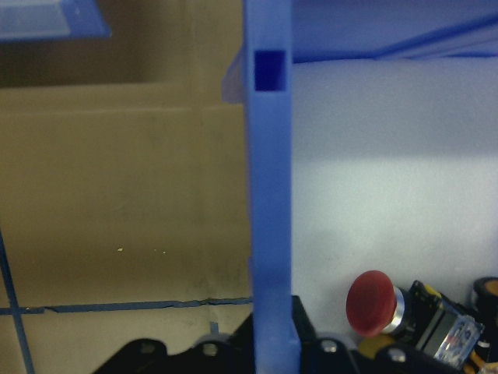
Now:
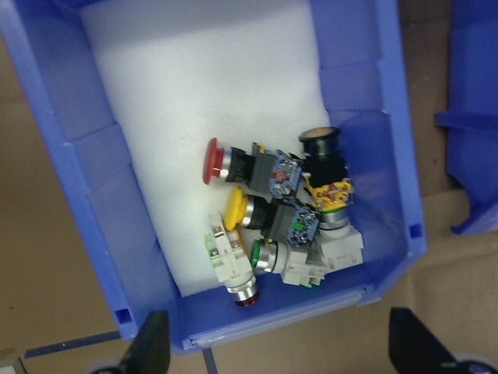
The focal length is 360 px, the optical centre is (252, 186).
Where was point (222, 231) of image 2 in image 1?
out of view
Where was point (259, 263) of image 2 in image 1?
out of view
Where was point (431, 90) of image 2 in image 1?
out of view
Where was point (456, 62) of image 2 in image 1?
out of view
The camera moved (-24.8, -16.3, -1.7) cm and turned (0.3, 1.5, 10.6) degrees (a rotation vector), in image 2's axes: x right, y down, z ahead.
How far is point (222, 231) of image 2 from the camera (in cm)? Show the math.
Same point in image 1: out of view, so can't triangulate
Estimated depth ≈ 29.7 cm
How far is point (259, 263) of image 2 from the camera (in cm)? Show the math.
Same point in image 1: out of view, so can't triangulate
Estimated depth ≈ 30.3 cm
